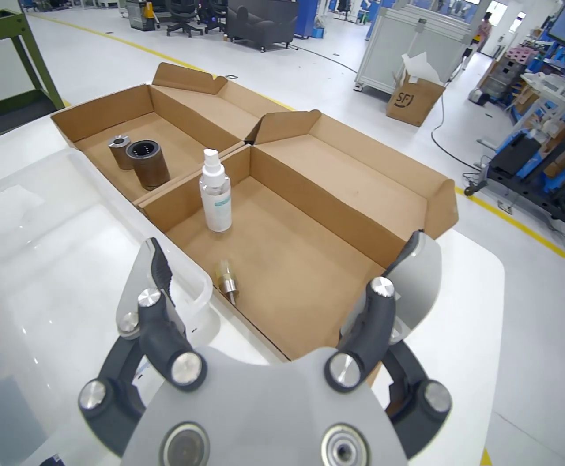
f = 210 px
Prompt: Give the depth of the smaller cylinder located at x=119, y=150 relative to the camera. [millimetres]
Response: 358 mm

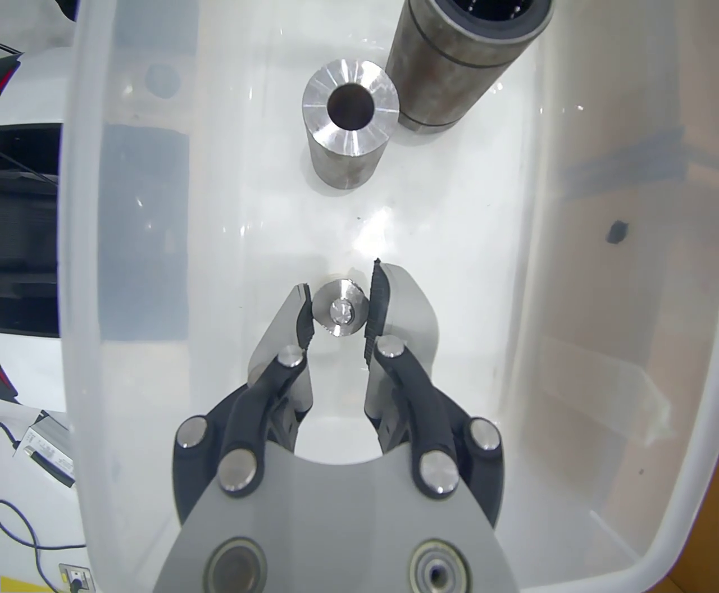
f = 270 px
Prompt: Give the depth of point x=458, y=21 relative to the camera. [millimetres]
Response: 81 mm

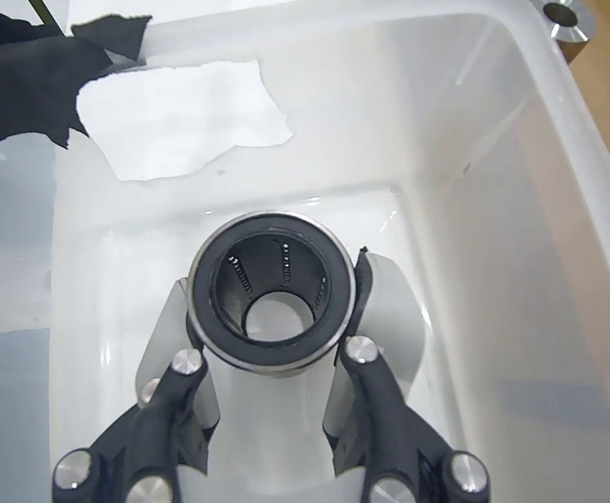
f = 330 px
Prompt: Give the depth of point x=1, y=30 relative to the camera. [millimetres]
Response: 389 mm

